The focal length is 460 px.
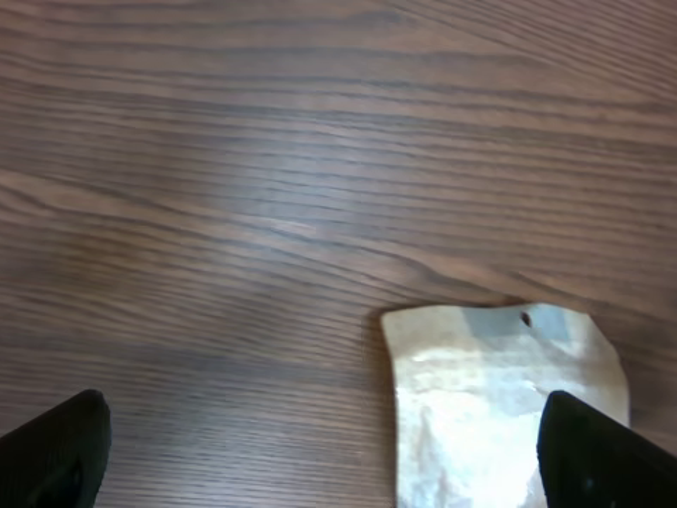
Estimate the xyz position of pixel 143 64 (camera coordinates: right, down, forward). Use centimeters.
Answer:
(-9.2, -8.9, 21.0)

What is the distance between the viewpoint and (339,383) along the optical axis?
249mm

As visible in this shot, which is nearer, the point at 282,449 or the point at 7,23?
the point at 7,23

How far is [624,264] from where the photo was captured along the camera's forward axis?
29.2cm

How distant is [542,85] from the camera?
0.872ft

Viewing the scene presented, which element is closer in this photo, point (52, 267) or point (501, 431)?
point (52, 267)

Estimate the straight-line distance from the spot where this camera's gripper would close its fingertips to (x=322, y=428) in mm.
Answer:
165

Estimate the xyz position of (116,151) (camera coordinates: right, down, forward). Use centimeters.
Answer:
(-10.4, -4.8, 21.0)

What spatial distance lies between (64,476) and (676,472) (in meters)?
0.094

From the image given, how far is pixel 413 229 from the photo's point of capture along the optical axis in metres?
0.253

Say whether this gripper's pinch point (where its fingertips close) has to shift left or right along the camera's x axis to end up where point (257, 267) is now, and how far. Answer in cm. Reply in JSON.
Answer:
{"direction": "left", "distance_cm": 3.7}

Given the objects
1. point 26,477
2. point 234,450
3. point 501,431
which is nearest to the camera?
point 26,477

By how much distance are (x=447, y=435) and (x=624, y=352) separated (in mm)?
137

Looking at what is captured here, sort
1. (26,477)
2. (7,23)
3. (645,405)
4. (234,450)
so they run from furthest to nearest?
(645,405)
(234,450)
(7,23)
(26,477)

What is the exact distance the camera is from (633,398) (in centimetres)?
30.3

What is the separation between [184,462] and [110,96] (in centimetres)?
18.3

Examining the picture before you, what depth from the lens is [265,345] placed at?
237 millimetres

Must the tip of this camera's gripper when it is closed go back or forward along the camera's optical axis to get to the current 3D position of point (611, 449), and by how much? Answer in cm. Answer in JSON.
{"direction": "back", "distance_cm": 2.3}

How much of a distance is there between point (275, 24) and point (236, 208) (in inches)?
3.64

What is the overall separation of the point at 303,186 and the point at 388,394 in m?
0.124

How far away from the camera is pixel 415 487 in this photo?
25.5 centimetres

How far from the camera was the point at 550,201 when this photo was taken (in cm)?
27.4

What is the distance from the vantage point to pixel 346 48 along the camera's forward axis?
235mm

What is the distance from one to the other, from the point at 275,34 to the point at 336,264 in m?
0.119

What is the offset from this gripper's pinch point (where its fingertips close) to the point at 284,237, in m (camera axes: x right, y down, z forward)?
(-0.023, -0.042, 0.140)

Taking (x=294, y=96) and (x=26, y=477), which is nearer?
(x=26, y=477)

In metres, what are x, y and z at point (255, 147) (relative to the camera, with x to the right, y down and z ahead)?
(-0.041, -0.053, 0.227)
